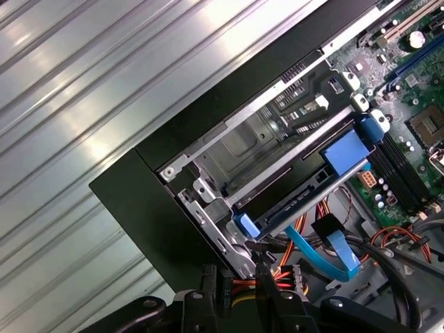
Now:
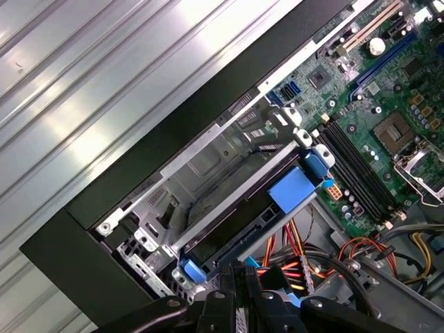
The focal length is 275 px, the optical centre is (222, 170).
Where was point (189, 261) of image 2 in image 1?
[244, 214]
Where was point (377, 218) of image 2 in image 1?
[410, 210]
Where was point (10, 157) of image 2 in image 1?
[54, 128]
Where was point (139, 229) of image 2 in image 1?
[198, 180]
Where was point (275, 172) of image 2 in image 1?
[329, 136]
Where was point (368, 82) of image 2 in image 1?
[406, 74]
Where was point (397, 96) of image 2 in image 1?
[435, 90]
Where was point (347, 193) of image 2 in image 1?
[381, 182]
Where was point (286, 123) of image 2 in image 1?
[342, 90]
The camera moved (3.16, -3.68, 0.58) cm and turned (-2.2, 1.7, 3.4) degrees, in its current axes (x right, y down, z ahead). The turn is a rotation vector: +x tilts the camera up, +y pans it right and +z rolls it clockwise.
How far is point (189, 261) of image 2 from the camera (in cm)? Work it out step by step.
In image 1: (244, 214)
Lens distortion: small
With the camera's turn undone = (244, 214) rotated by (2.2, -1.7, -3.4) degrees = (238, 202)
Disparity in y = 202 − 261 = -59 px
Pixels from centre = 202 − 170 = 32 px
Depth = (focal length × move down − pixels from centre × move ahead) / disparity = (275 × (-3.68) − 32 × 0.58) / (-59) = (-1012 − 18.56) / (-59) = -1030.56 / (-59) = 17.5 cm
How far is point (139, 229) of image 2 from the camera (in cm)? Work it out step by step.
In image 1: (198, 180)
Lens distortion: small
With the camera's turn undone = (198, 180) rotated by (2.2, -1.7, -3.4) degrees = (190, 171)
Disparity in y = 171 − 229 = -58 px
Pixels from centre = 171 − 170 = 1 px
Depth = (focal length × move down − pixels from centre × move ahead) / disparity = (275 × (-3.68) − 1 × 0.58) / (-58) = (-1012 − 0.58) / (-58) = -1012.58 / (-58) = 17.5 cm
